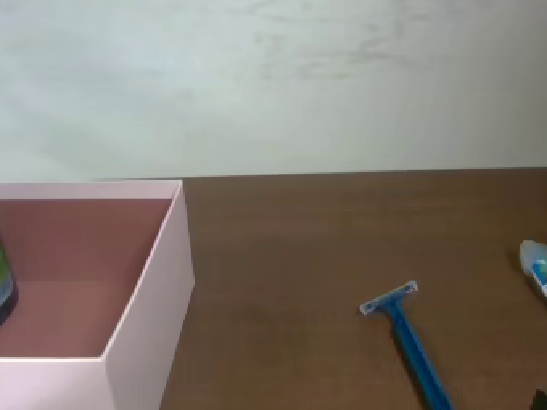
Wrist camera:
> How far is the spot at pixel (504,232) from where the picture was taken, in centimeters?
49.9
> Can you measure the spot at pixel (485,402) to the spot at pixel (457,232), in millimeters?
216
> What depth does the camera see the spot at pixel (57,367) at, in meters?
0.210
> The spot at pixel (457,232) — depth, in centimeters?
50.1
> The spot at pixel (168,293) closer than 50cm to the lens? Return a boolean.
True
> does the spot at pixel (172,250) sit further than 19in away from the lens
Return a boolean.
False
